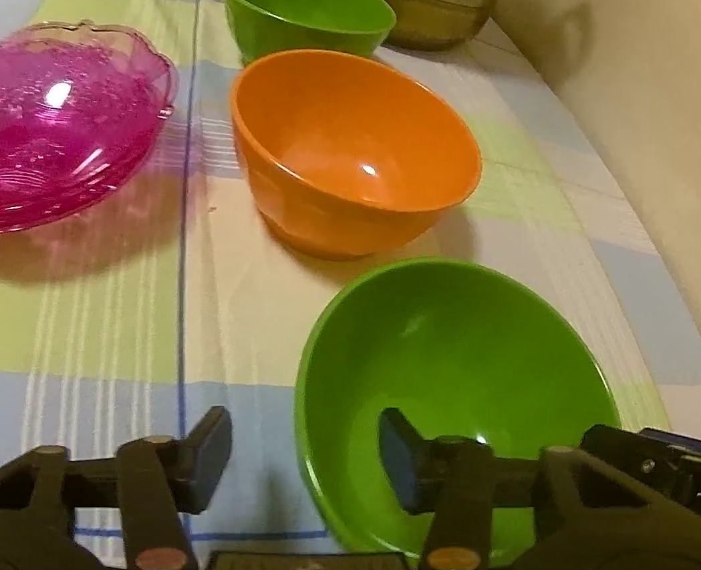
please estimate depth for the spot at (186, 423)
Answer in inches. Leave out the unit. 8.6
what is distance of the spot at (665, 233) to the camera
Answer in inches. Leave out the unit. 18.2
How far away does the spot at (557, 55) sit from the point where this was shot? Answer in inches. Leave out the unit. 24.1
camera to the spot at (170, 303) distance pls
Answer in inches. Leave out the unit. 10.0
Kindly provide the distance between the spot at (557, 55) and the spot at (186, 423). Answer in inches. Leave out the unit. 26.3
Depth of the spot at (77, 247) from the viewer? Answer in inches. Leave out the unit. 9.9
